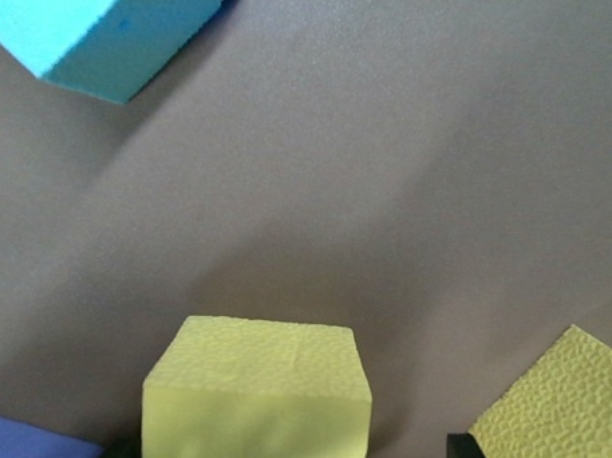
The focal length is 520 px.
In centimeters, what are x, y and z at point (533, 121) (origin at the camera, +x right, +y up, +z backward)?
(8.0, 3.8, -17.9)

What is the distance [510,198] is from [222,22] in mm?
116

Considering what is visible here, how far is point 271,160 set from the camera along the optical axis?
7.14 inches

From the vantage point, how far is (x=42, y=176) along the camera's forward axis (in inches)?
7.12

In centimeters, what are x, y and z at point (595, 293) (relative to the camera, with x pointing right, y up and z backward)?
(10.9, -2.4, -18.9)

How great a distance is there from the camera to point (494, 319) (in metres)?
0.190

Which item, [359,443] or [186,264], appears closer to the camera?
[359,443]

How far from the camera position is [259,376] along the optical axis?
14.1cm

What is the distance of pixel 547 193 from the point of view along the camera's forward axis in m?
0.183

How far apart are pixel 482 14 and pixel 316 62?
58mm

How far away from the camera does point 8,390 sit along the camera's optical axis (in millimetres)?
194

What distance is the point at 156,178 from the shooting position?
7.15 inches

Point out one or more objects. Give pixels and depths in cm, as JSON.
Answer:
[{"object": "yellow block", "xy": [256, 445], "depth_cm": 13.3}]

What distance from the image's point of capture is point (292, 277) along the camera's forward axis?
0.617 ft

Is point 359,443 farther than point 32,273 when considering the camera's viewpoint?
No

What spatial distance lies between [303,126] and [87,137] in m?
0.073

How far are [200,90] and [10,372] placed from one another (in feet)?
0.412
